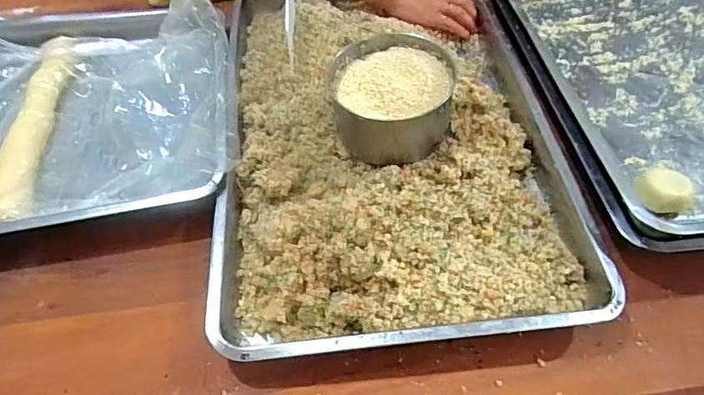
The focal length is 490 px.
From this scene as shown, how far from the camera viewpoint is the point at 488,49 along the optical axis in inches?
28.67

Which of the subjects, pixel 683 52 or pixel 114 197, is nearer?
pixel 114 197

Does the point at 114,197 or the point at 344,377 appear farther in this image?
the point at 114,197

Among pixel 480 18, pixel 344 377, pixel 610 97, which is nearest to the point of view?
pixel 344 377

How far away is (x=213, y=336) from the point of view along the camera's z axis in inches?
17.21

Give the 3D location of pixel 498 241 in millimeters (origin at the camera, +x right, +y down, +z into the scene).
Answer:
(160, 48, 533)

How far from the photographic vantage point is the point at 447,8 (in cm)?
72.5

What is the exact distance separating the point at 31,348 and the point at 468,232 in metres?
0.46

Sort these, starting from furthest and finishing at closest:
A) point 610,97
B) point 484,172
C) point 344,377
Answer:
point 610,97 → point 484,172 → point 344,377

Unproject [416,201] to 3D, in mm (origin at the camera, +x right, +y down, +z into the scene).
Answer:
(68, 4, 511)

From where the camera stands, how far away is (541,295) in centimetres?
48.2

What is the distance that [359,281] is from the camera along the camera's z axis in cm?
47.0

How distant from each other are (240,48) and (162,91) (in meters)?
0.13

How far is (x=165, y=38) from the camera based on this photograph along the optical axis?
0.68m

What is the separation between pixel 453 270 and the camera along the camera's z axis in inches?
19.09

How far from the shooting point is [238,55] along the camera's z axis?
681 mm

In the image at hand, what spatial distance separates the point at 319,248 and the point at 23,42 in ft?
1.88

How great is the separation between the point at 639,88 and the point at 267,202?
505 mm

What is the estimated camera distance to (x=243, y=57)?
681mm

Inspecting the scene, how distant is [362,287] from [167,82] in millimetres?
378

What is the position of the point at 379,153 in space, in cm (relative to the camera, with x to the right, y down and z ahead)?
(3.0, -4.9, 54.4)

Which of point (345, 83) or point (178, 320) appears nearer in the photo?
point (178, 320)

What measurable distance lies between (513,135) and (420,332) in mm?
291
